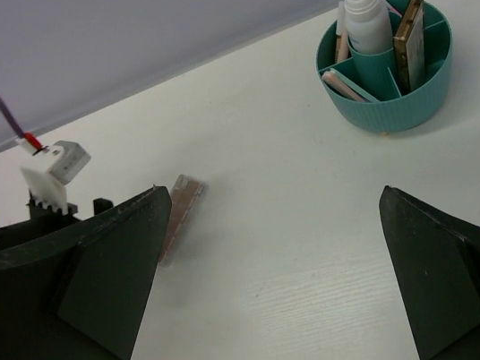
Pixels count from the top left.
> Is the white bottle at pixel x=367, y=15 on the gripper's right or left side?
right
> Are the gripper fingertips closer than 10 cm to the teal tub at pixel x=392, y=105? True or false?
False.
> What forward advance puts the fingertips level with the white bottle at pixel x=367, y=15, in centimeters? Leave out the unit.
22.6
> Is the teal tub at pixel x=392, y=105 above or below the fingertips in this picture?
Above.
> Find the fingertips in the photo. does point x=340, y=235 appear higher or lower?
Lower.
